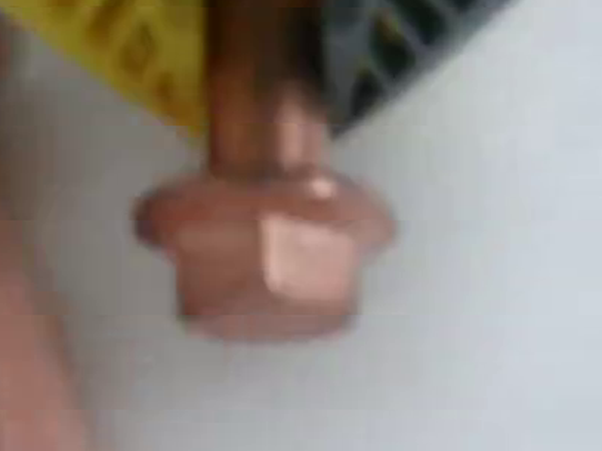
Tell me the distance from the viewpoint to point <48, 179>. [inches]
6.1
What's the distance to point <224, 361> from the camera position in inches?
5.9
How far into the scene is point <56, 286>, counting from the camera in inches?
6.1
Point <309, 360> is how far from the camera in inches?
5.8
How far does the camera sit from point <198, 355> in inches?
5.9
Distance of point <56, 286> relative to point <198, 355> in inches?
1.5
Length of the straight line joining point <224, 361> and point <147, 318> in inches?
0.8
Could you estimate how far point <147, 318> is from the camera in inches?
6.0
